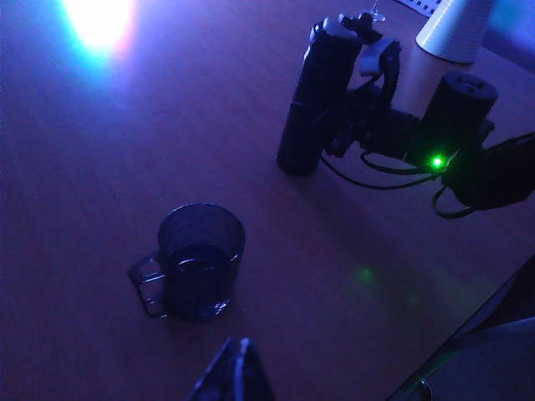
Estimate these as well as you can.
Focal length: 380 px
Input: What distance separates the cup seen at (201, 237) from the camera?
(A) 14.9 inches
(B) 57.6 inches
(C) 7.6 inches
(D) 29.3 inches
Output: A
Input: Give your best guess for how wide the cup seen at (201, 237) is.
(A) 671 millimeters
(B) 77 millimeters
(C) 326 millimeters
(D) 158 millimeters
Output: B
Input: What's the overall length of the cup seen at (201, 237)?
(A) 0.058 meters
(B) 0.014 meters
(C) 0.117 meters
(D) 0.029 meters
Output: C
